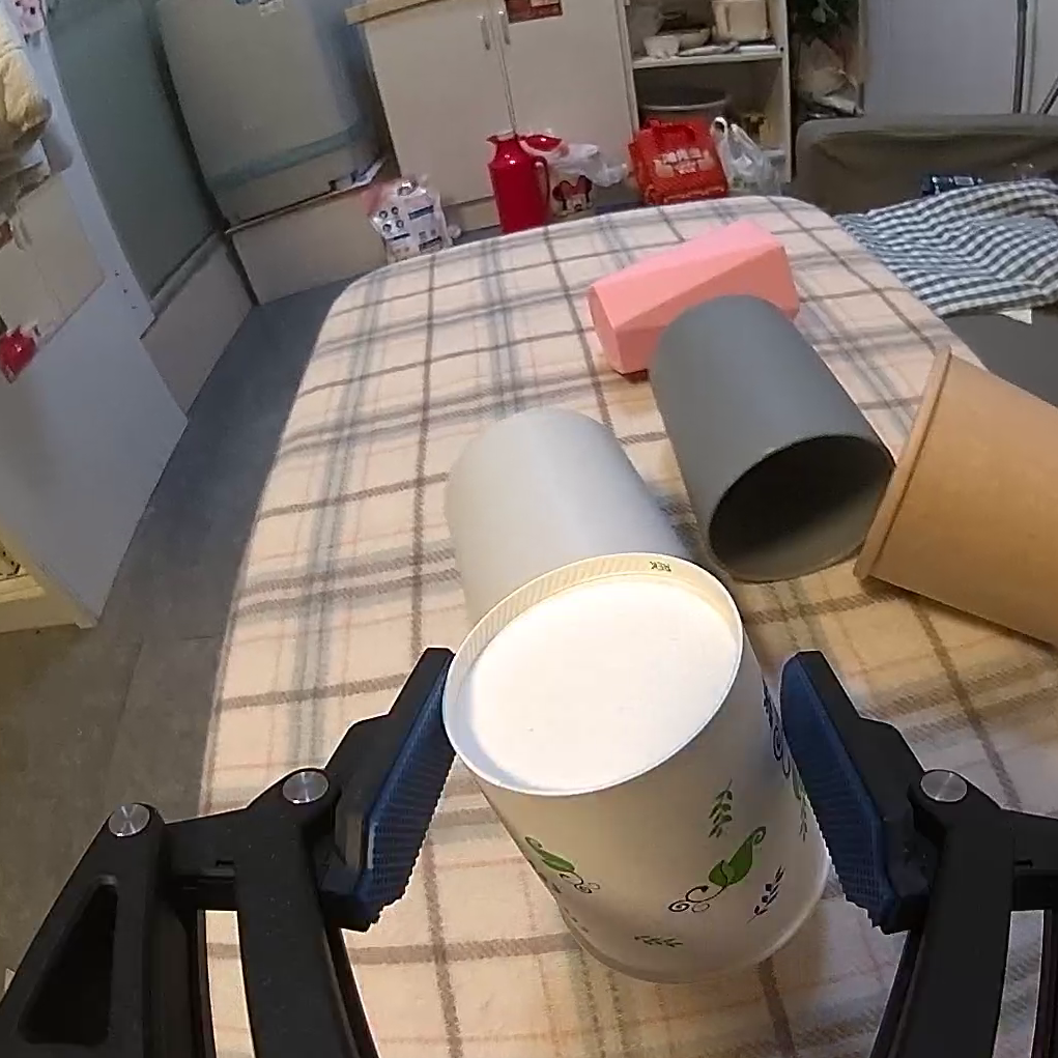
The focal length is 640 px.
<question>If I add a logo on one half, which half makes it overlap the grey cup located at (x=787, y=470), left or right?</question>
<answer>right</answer>
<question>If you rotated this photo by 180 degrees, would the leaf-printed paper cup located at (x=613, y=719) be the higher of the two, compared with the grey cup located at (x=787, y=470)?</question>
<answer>yes</answer>
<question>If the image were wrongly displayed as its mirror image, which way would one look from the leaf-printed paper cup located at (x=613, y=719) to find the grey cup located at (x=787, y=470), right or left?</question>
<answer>left</answer>
